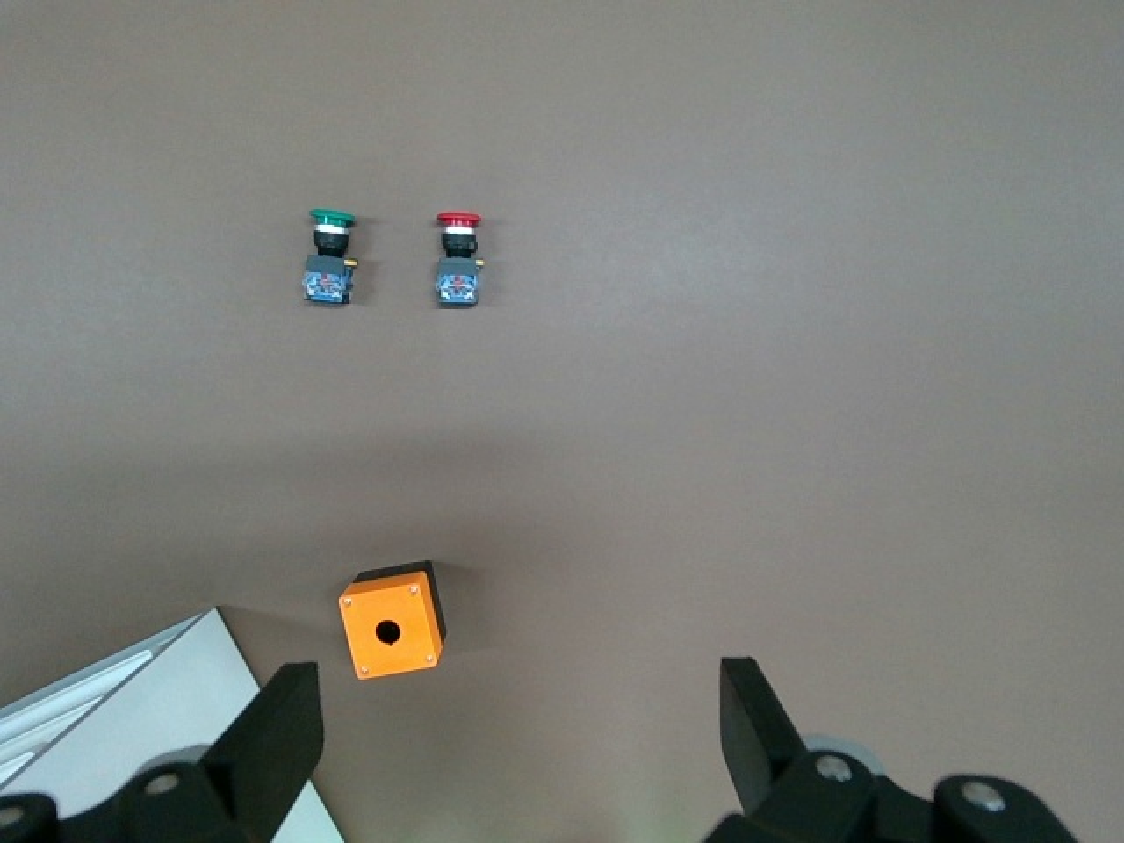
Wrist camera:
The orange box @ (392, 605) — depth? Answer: 59.0 cm
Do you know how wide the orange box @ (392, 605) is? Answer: 8.5 cm
